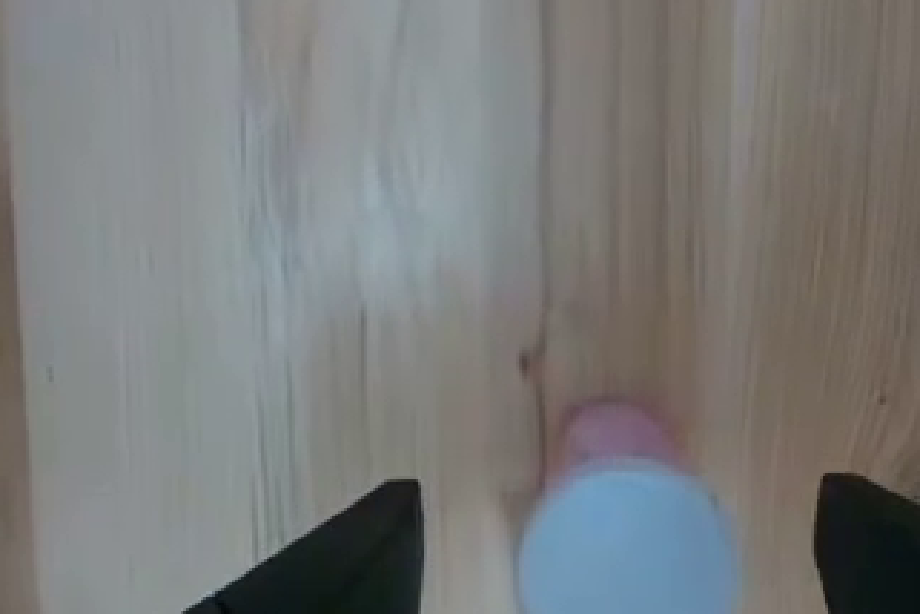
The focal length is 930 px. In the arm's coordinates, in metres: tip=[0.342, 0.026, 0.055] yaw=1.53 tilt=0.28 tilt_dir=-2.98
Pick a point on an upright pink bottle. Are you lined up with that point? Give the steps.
Upright pink bottle: pixel (626, 563)
Where the gripper would land: (619, 520)
Gap right in the picture ≈ 0.001 m
Gap up in the picture ≈ -0.005 m
Picture right, in the arm's axes = (cos(yaw), sin(yaw)) = (cos(1.53), sin(1.53)) = (0.041, 0.999)
Picture up, in the arm's axes = (-sin(yaw), cos(yaw)) = (-0.999, 0.041)
Move = gap right · picture right + gap up · picture up = 0.001 · (0.041, 0.999) + (-0.005) · (-0.999, 0.041) = (0.005, 0.001) m
New position = tip + move = (0.342, 0.026) + (0.005, 0.001) = (0.347, 0.027) m
Distance to move = √(0.005² + 0.001²) = 0.005 m
Lined up (within 0.02 m)? 0.005 < 0.02, so yes
